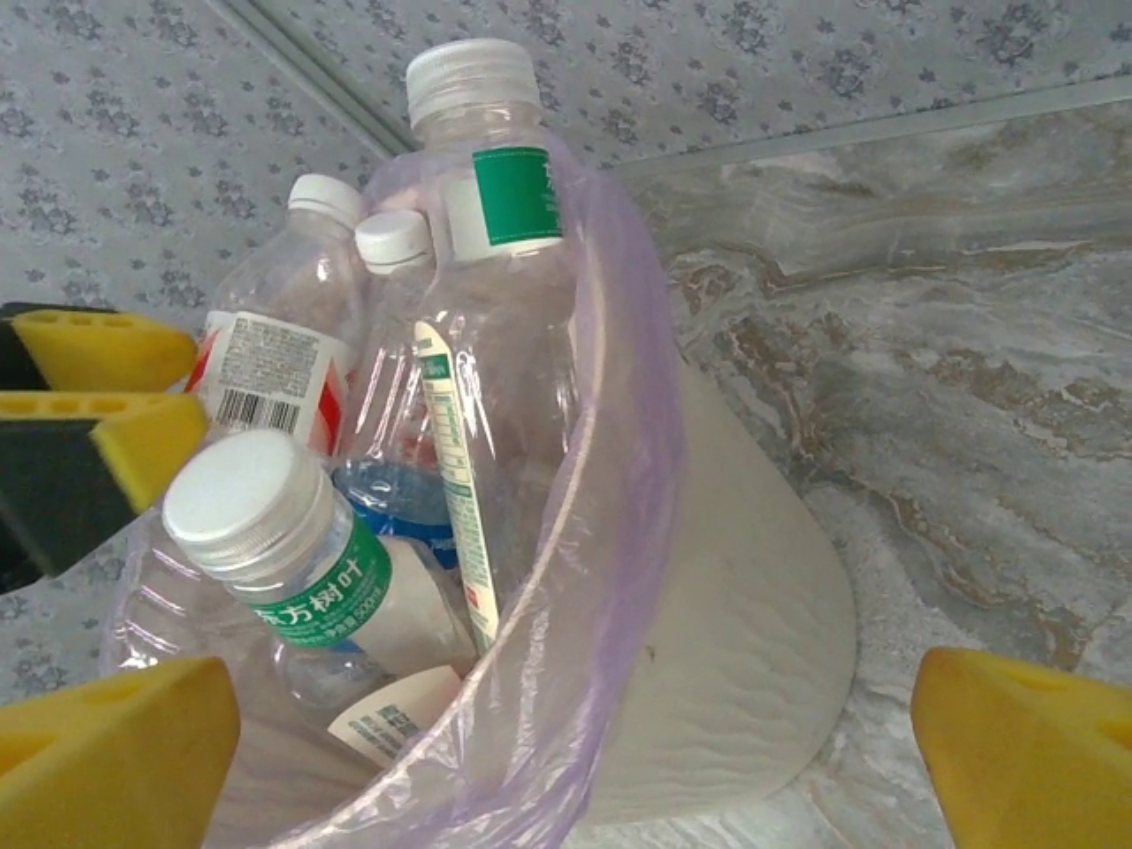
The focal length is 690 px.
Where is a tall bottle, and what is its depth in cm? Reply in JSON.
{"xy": [285, 331], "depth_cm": 28.9}
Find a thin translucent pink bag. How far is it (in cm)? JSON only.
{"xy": [497, 777], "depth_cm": 16.8}
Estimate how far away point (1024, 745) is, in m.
0.072
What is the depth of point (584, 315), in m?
0.196
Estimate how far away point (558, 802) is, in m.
0.179
